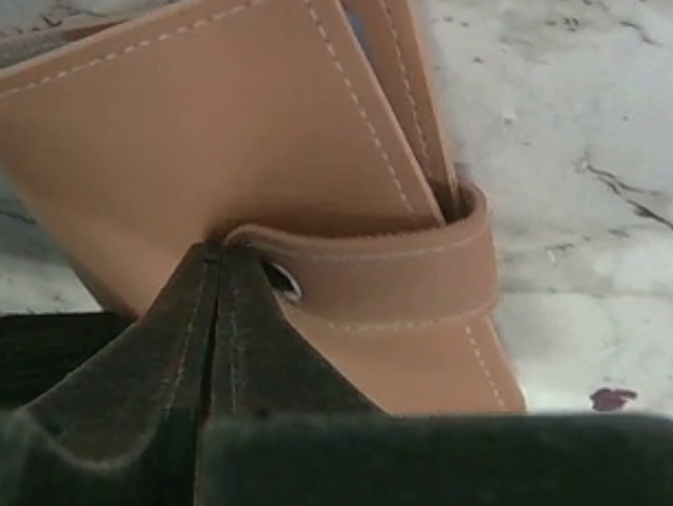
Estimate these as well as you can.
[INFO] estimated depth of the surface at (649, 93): 0.133 m.
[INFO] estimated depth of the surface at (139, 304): 0.164 m.
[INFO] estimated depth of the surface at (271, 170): 0.137 m.
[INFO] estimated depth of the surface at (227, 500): 0.033 m.
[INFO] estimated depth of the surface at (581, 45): 0.129 m.
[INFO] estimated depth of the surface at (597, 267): 0.161 m.
